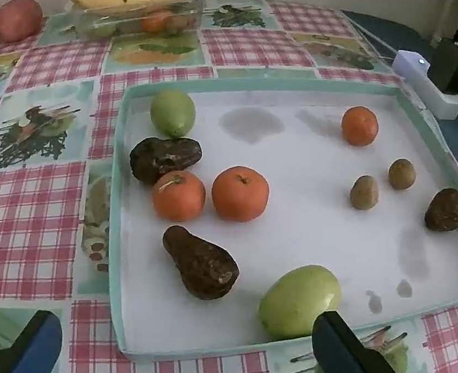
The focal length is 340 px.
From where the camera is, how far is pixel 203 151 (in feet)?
0.94

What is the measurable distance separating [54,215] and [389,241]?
266 mm

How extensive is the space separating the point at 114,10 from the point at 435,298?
1.489 ft

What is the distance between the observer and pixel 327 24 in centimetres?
49.7

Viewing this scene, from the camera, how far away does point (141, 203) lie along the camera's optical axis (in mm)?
247

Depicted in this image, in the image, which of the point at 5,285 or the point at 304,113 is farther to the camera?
the point at 304,113

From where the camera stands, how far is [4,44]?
16.86 inches

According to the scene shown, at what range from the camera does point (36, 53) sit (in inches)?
15.23

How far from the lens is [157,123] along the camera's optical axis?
0.886 feet

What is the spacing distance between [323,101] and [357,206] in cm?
13.4

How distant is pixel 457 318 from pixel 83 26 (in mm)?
515

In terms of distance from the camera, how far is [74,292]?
0.657 feet

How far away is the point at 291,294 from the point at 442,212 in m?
0.16

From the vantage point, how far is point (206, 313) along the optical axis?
0.655 ft

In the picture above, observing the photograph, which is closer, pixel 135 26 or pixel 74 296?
pixel 74 296

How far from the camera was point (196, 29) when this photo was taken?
0.44 meters

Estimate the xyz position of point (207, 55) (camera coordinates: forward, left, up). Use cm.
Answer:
(38.0, 2.2, 15.6)

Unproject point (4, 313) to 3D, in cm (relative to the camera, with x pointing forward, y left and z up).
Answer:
(18.2, 15.4, -8.5)

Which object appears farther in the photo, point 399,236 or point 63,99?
point 63,99

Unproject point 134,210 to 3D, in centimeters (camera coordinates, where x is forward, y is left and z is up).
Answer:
(24.2, 7.0, -1.7)

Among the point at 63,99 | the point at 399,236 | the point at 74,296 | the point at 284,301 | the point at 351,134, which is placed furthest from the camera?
the point at 63,99

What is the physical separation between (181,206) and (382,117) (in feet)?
0.83

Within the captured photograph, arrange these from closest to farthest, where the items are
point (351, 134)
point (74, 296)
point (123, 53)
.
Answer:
point (74, 296) → point (351, 134) → point (123, 53)
